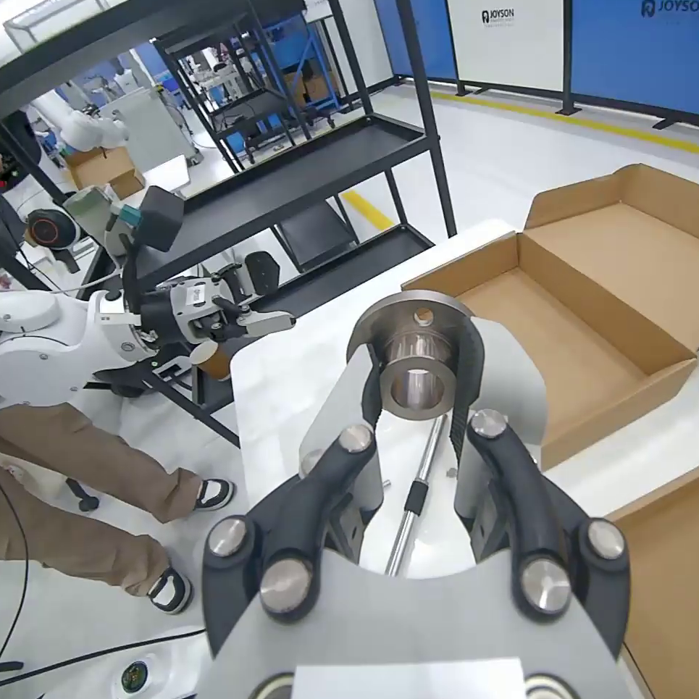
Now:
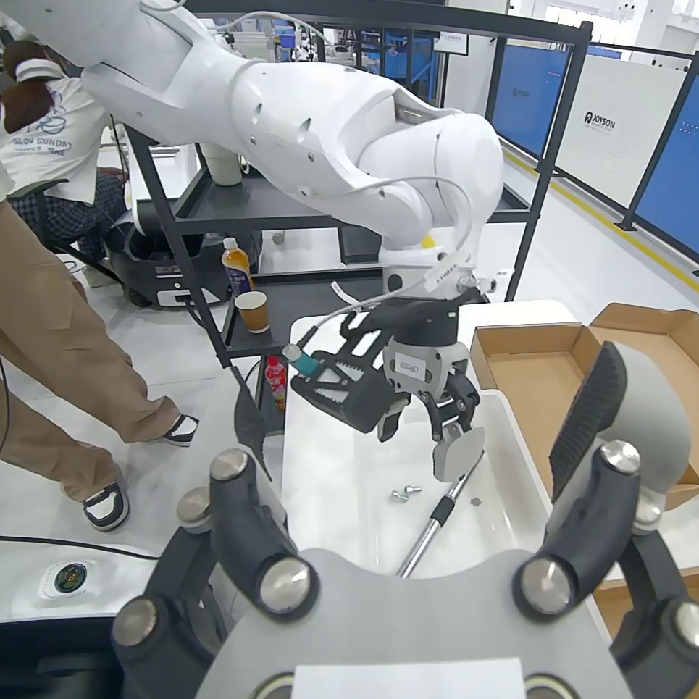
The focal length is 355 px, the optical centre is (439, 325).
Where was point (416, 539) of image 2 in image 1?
[397, 534]
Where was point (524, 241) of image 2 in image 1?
[437, 169]
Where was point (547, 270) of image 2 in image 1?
[505, 191]
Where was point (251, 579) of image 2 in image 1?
on the gripper
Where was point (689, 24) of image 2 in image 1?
out of view
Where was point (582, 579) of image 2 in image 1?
on the gripper
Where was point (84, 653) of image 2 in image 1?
out of view
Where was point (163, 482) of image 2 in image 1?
hidden
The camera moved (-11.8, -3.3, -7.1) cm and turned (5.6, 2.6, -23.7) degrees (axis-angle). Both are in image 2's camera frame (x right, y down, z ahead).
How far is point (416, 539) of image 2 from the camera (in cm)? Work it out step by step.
Same point in image 1: (397, 534)
Lens distortion: small
Without the rotation = (397, 534) rotated by (-5.6, -2.6, 23.7) degrees = (284, 544)
Shift in x = 284 − 416 = -132 px
Pixels from centre = 284 − 439 = -155 px
Depth = (focal length × move right − pixels from centre × move ahead) ÷ shift = (355 × (-11.8) − (-155) × (-7.1)) ÷ (-132) = (-4189 − 1100.5) ÷ (-132) = -5289.5 ÷ (-132) = 40.1 cm
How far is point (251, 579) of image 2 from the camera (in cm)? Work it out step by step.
Same point in image 1: it moves with the camera, so can't triangulate
Depth ≈ 6.2 cm
